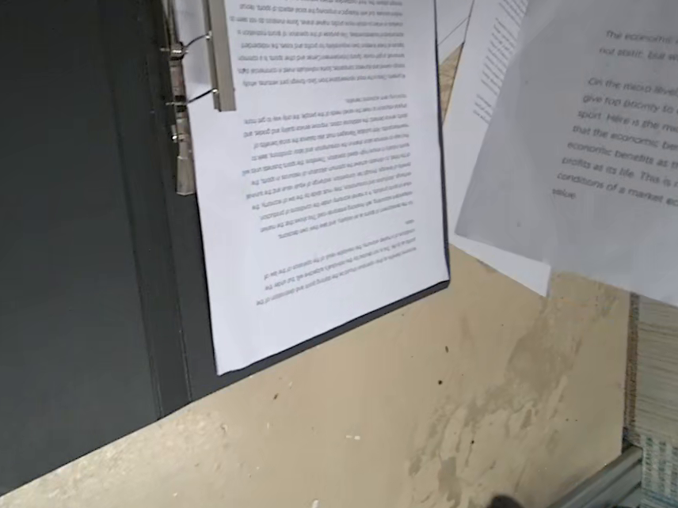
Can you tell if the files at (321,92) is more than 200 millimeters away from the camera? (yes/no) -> yes
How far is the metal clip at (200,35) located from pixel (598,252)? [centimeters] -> 19.7 centimeters
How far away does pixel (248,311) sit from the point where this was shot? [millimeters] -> 296 millimeters
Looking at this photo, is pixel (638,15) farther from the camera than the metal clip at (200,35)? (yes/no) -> no
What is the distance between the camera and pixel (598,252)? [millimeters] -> 220 millimeters
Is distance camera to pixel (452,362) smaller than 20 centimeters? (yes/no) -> no
